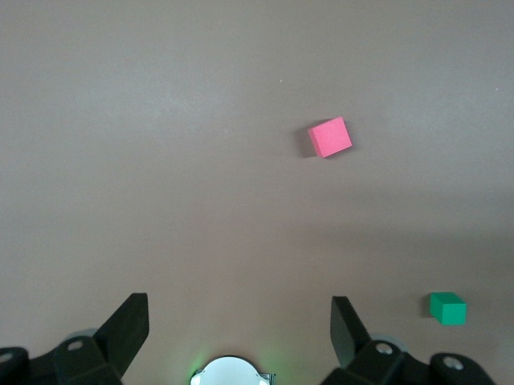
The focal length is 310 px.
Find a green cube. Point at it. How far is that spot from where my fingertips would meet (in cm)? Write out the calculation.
Where the fingertips would meet: at (240, 313), depth ≈ 16.4 cm
Green cube: at (446, 306), depth ≈ 65.6 cm
Ahead = object depth - fingertip depth = 65.6 - 16.4 = 49.2 cm
Right of the fingertips ≈ 40.9 cm
Down from the fingertips ≈ 17.4 cm
Straight-line distance = √(ahead² + right² + down²) = √(49.2² + 40.9² + 17.4²) = 66.3 cm
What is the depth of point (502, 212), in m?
0.67
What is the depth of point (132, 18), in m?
0.61
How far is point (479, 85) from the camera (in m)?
0.62
